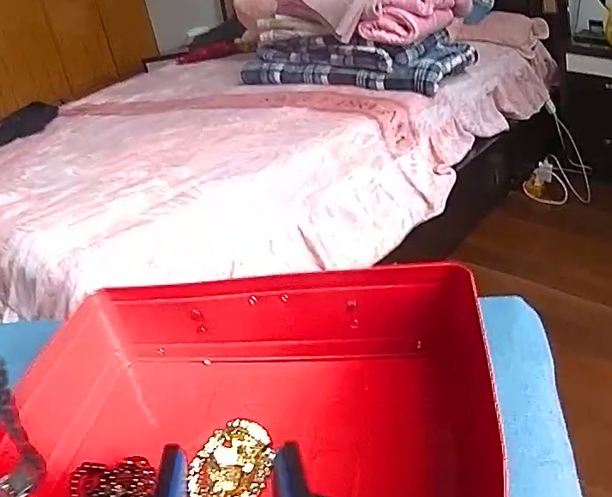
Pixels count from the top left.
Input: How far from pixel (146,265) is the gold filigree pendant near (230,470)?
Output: Around 60.3 centimeters.
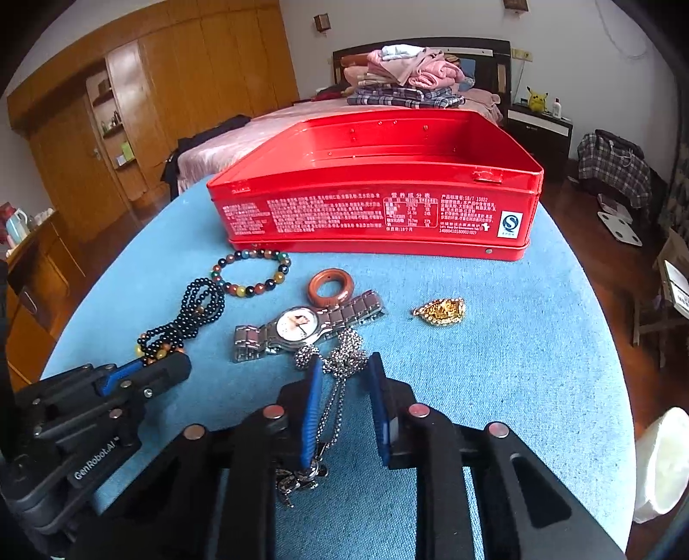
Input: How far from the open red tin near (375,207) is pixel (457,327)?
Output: Around 8.7 centimeters.
